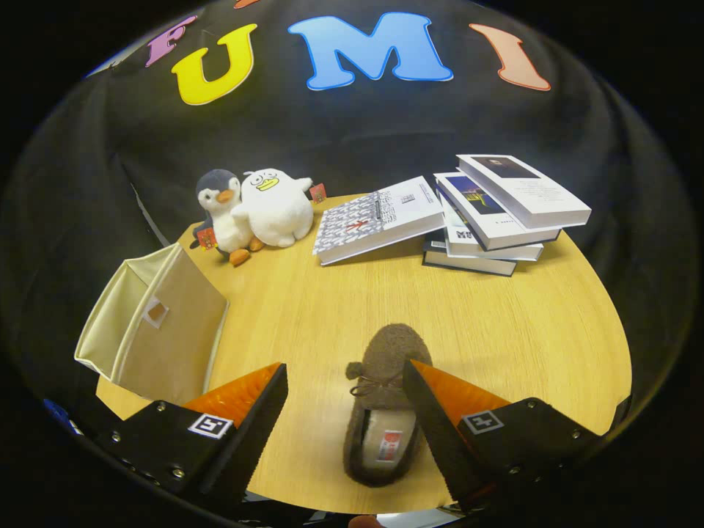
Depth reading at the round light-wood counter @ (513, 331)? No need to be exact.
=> 27 cm
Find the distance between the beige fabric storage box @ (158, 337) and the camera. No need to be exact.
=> 23 cm
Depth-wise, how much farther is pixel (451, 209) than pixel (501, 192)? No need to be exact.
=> 6 cm
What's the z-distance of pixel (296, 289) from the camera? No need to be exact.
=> 42 cm
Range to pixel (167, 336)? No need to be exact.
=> 24 cm
